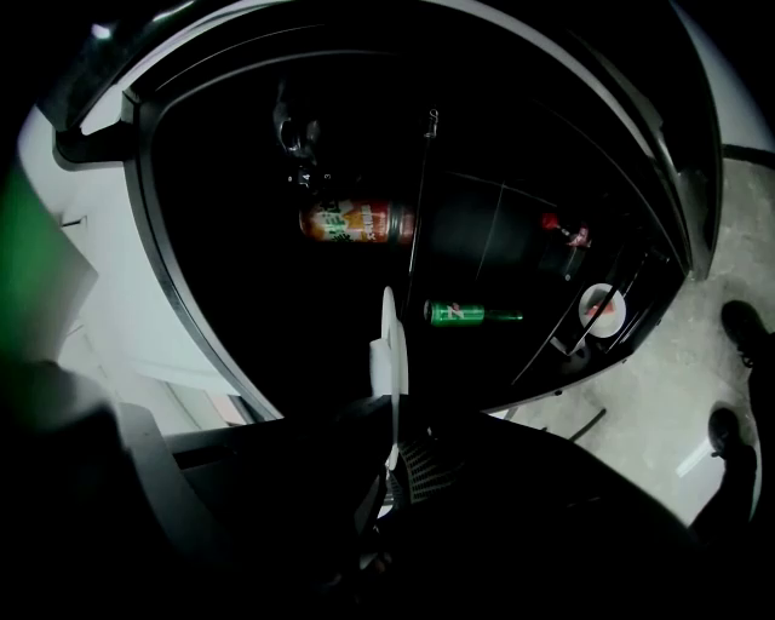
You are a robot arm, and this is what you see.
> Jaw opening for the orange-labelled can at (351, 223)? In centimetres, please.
5.1 cm
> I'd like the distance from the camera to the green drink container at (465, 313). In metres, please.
0.337 m
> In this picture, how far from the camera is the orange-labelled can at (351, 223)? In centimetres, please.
20.0 cm
